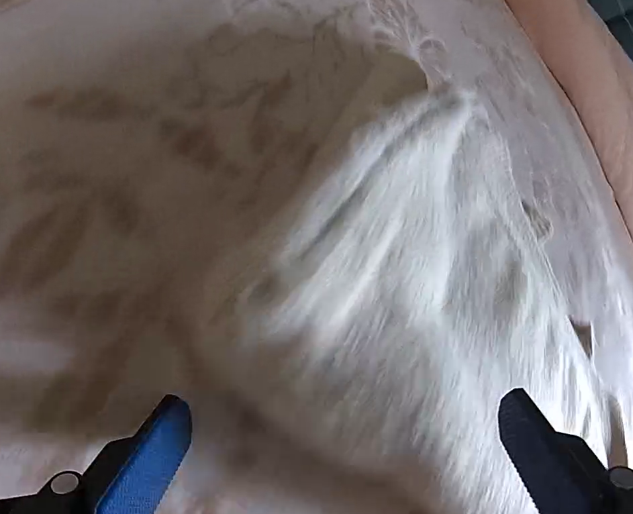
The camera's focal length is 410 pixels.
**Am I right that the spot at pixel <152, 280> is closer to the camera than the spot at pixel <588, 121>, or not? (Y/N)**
Y

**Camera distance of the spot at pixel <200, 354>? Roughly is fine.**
122 mm

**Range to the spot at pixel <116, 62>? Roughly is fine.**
122 mm

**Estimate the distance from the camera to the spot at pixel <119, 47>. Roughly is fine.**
124 mm

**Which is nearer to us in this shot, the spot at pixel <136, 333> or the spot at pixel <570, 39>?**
the spot at pixel <136, 333>

